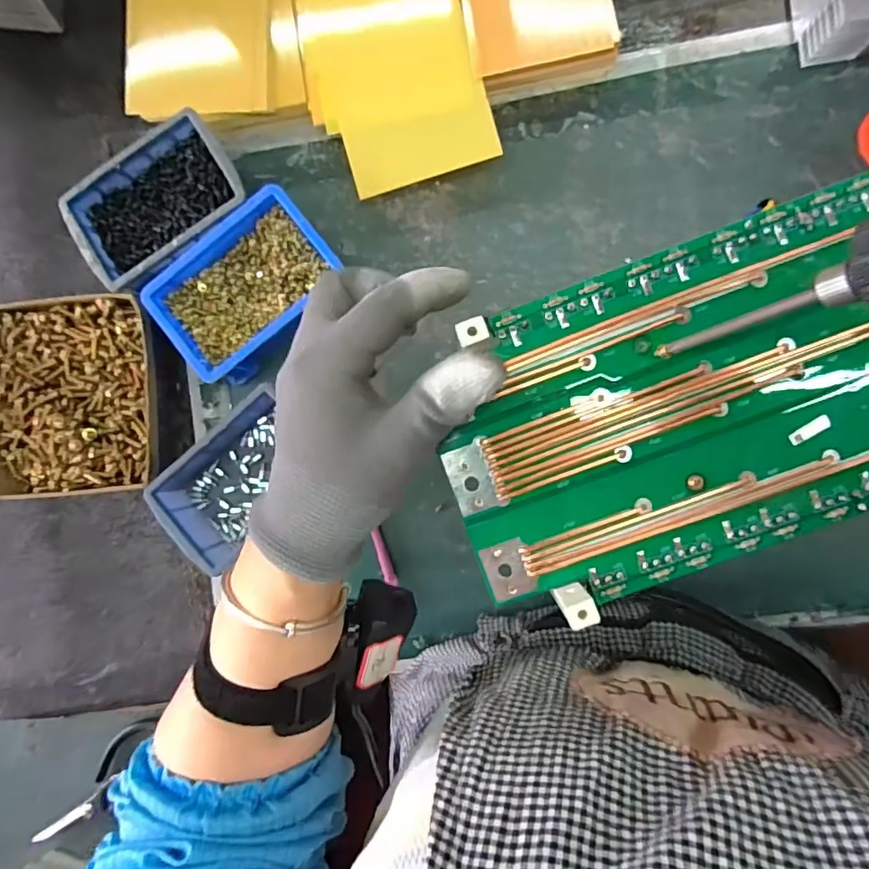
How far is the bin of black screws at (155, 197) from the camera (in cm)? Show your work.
Opposite edges: (82, 257), (224, 150)
Physical size ~ 15.5 cm
Apparent size = sqrt((224 - 82)**2 + (257 - 150)**2) = 178 px
Focal length ~ 530 px
Depth = focal length * physical size / apparent size = 530 * 15.5 / 178 = 46.2 cm
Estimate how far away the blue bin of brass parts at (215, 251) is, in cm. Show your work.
Opposite edges: (175, 349), (318, 231)
Physical size ~ 15.9 cm
Apparent size = sqrt((318 - 175)**2 + (349 - 231)**2) = 185 px
Depth = focal length * physical size / apparent size = 530 * 15.9 / 185 = 45.6 cm
